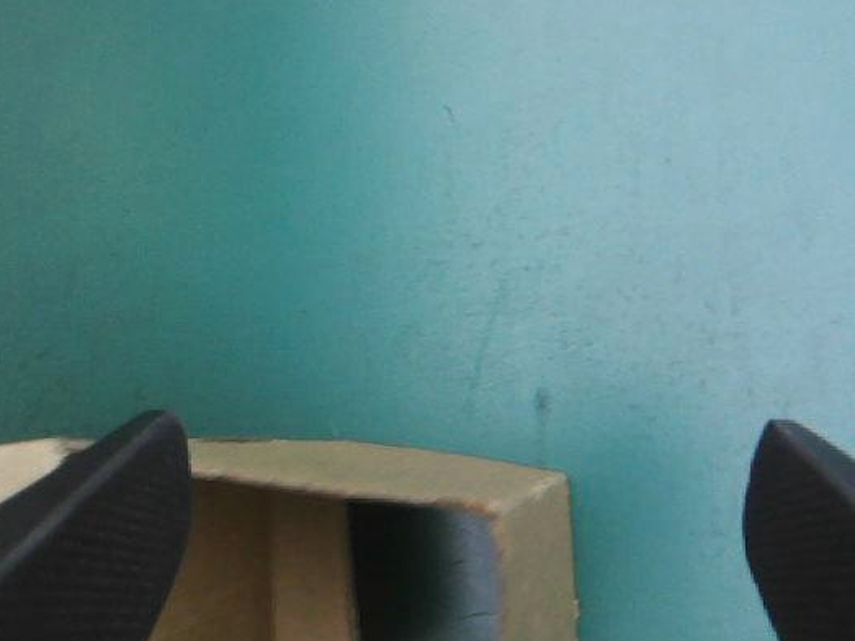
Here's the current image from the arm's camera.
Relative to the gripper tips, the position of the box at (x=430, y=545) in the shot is lower.
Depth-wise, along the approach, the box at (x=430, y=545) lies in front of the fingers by 0.18 meters.
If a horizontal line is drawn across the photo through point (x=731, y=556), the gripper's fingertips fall above it.
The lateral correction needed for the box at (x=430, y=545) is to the left.
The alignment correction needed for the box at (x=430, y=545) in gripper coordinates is 0.01 meters left and 0.16 meters down.
